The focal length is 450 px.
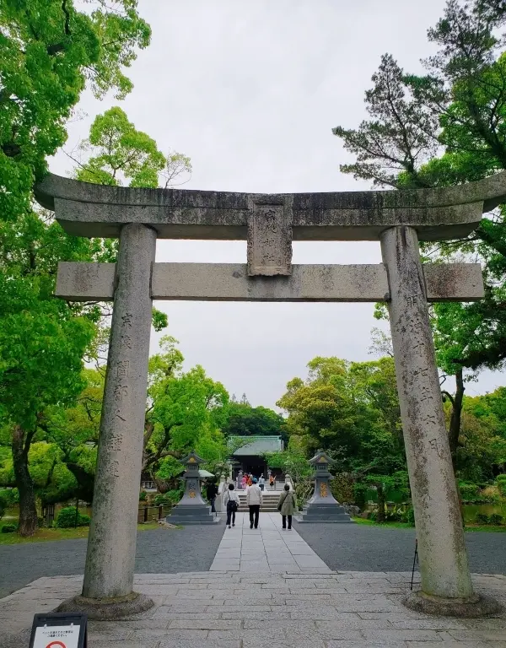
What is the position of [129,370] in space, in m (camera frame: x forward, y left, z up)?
(5.98, 1.63, -0.62)

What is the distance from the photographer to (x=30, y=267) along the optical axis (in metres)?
9.59

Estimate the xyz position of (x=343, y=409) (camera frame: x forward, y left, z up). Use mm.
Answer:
(27062, -5417, -5114)

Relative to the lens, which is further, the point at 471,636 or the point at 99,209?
the point at 99,209

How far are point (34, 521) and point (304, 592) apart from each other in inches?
470

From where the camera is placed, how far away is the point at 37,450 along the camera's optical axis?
17.1 metres

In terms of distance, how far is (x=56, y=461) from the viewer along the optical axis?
17141 mm

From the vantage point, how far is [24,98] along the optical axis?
6.06 metres

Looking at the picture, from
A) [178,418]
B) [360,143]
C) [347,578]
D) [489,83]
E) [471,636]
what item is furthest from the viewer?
[178,418]

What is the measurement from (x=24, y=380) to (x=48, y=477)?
39.8 ft

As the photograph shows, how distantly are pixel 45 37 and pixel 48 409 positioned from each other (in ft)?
31.9

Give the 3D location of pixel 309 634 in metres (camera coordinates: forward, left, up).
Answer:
(4.66, -0.59, -3.19)

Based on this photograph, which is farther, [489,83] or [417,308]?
[489,83]

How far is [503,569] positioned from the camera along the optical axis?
28.1 feet

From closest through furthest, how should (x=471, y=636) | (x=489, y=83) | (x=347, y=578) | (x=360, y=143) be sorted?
(x=471, y=636) → (x=347, y=578) → (x=489, y=83) → (x=360, y=143)

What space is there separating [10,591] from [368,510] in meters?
17.3

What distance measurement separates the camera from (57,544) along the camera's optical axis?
12930mm

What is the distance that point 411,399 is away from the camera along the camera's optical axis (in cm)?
602

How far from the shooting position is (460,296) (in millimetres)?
6578

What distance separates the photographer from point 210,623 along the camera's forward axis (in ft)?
16.4

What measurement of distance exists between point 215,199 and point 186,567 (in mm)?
6864

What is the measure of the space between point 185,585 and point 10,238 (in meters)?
6.78

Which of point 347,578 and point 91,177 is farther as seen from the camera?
point 91,177
